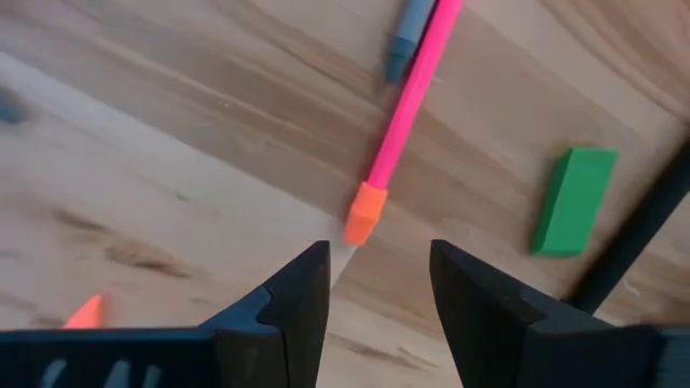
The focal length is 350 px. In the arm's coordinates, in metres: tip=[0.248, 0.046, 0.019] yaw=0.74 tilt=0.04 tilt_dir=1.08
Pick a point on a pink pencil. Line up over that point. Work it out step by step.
Pink pencil: pixel (370, 199)
Spot straight below the gripper: (377, 220)
Error right in the image ≈ -0.003 m
Error up in the image ≈ 0.008 m
Image right, in the arm's axes = (cos(yaw), sin(yaw)) = (cos(0.74), sin(0.74)) = (0.738, 0.674)
Image up, in the arm's axes = (-sin(yaw), cos(yaw)) = (-0.674, 0.738)
Move = error right × image right + error up × image up = -0.003 × (0.738, 0.674) + 0.008 × (-0.674, 0.738) = (-0.008, 0.004) m
Goal = tip + move = (0.248, 0.046) + (-0.008, 0.004) = (0.240, 0.050) m
Distance to move = √((-0.008)² + 0.004²) = 0.009 m
Lined up before the move (within 0.02 m)? 0.009 < 0.02, so yes
